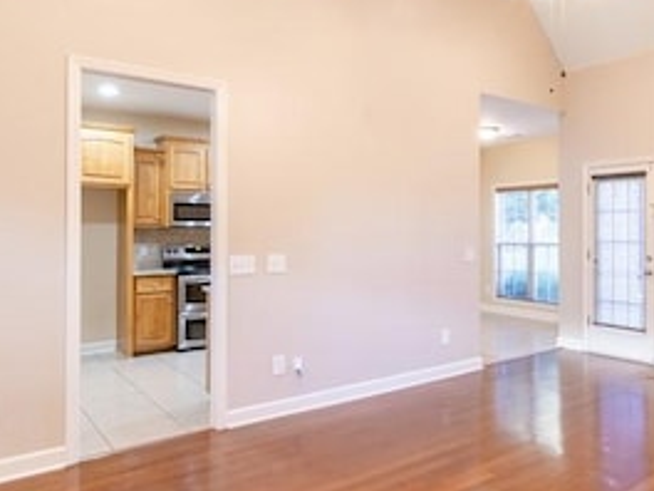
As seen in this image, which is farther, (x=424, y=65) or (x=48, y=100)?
(x=424, y=65)

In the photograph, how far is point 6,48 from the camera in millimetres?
3669

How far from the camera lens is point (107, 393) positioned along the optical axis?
5515 mm

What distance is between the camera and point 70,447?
3.87 m

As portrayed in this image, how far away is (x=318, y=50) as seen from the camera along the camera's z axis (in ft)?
14.9

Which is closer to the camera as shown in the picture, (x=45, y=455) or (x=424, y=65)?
(x=45, y=455)

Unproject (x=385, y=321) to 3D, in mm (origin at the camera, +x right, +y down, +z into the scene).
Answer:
(550, 632, 4928)

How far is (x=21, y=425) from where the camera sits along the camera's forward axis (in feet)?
12.4

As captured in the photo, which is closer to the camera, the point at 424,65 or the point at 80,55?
the point at 80,55

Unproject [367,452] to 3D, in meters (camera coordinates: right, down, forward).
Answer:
(0.30, 1.26, 3.63)

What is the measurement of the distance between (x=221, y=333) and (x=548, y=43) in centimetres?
448

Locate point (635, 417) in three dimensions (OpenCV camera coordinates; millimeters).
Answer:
(2228, 1250, 3806)

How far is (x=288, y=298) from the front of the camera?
4.50 meters

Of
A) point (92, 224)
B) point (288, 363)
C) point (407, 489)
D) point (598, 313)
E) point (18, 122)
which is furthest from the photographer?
point (92, 224)

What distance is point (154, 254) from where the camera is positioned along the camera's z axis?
24.9 feet

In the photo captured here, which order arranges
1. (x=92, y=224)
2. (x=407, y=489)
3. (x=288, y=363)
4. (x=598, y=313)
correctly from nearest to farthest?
(x=407, y=489) < (x=288, y=363) < (x=598, y=313) < (x=92, y=224)

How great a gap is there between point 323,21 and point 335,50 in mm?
232

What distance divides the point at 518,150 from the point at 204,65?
5.73m

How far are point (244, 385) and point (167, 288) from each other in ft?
10.3

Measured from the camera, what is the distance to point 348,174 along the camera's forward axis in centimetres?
471

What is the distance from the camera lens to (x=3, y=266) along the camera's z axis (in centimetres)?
371

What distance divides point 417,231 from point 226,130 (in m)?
1.80

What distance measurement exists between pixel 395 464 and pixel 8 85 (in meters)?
2.99
